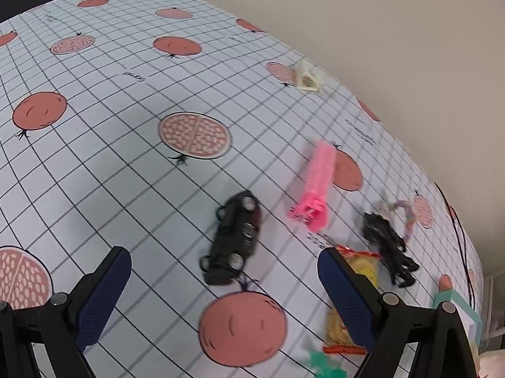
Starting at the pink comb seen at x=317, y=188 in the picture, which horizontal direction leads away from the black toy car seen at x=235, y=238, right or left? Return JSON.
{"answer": "right"}
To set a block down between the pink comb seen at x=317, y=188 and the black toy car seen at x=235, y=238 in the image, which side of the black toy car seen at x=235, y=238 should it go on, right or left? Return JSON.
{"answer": "right"}
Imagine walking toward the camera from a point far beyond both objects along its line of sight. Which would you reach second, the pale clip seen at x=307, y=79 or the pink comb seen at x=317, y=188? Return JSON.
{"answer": "the pink comb"}
